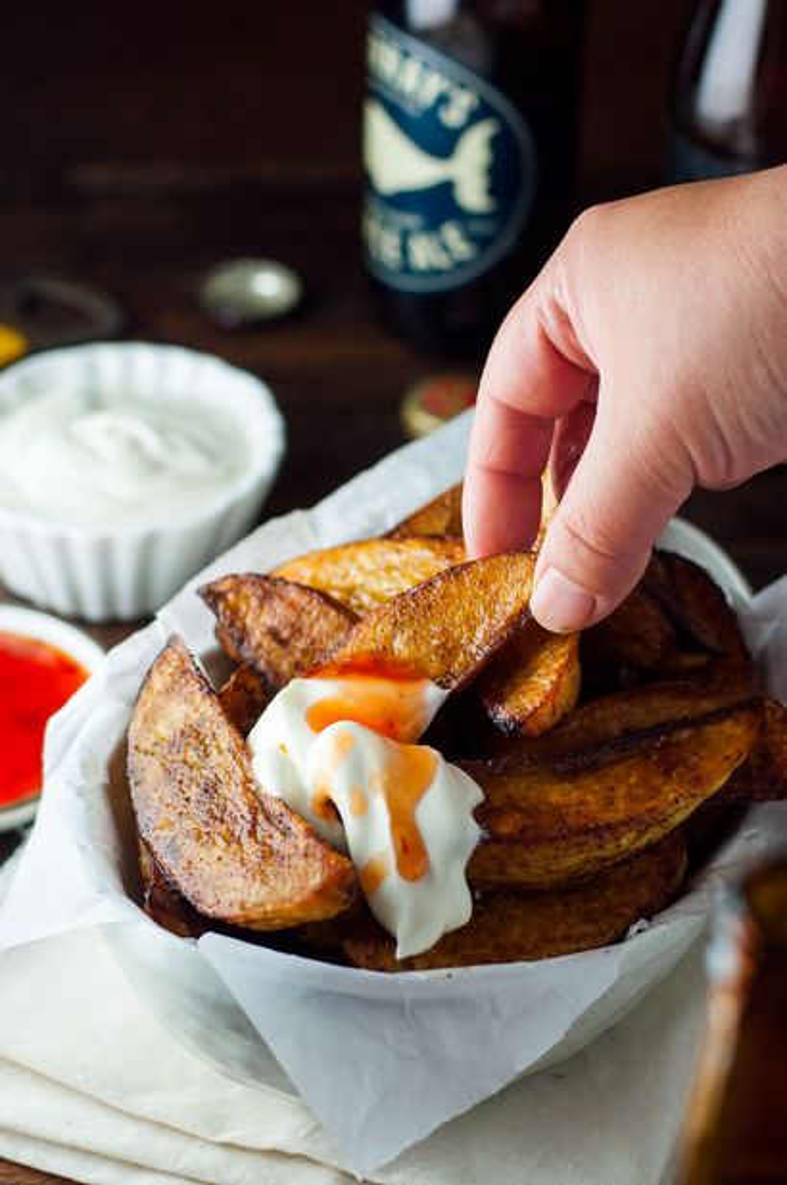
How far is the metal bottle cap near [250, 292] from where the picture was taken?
89 cm
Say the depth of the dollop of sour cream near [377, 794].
49 cm
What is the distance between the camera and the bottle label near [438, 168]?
78 cm
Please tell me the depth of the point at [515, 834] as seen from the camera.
50 cm
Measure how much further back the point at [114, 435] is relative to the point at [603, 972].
23 cm
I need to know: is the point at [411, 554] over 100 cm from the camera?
no
